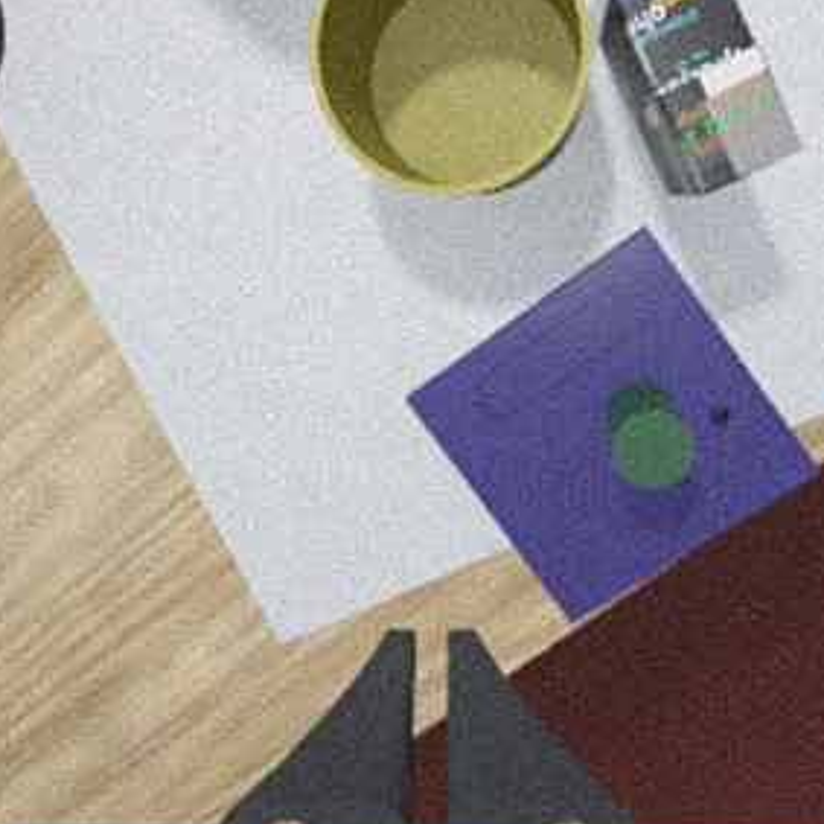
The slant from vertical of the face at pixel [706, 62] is 90 deg.
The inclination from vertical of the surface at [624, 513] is 90 deg.
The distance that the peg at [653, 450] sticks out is 2.0 inches.
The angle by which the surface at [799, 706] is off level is 90 deg.
